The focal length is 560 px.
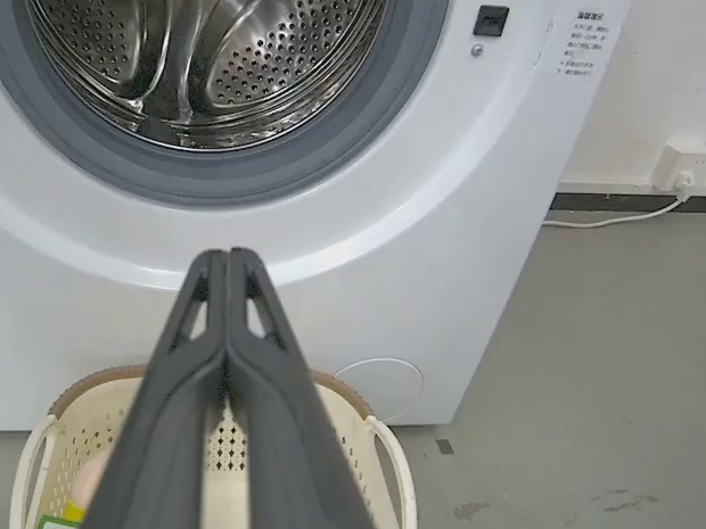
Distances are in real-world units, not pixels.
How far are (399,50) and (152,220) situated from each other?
24.5cm

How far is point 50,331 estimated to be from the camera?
1.582ft

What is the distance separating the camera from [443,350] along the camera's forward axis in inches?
24.25

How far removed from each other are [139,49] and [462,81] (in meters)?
0.48

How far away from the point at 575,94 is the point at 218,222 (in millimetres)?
305

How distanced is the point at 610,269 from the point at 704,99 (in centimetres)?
38.7

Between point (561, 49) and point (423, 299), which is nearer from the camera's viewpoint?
point (561, 49)

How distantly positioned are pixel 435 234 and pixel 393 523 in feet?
0.80

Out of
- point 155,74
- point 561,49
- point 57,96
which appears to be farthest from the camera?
point 155,74

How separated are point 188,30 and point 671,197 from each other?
105.1cm

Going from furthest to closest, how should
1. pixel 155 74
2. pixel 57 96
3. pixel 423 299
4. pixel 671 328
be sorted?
pixel 671 328 → pixel 155 74 → pixel 423 299 → pixel 57 96

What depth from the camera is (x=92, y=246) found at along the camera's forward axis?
45.9 cm

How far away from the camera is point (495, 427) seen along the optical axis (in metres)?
0.76

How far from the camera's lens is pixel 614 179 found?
123.3 centimetres

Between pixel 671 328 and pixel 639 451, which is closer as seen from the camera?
pixel 639 451

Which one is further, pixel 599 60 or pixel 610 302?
pixel 610 302

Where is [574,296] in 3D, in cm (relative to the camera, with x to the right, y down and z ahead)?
(35.8, 5.3, 101.7)

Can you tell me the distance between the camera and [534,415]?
30.94 inches

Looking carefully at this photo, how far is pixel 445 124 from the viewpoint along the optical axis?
0.47 meters

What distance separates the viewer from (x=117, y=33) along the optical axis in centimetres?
68.5

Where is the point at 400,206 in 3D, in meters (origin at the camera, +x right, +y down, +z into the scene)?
(0.038, -0.051, 0.508)

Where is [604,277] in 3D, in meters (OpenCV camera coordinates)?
(0.430, 0.021, 1.078)

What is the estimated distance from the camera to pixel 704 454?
2.585 feet
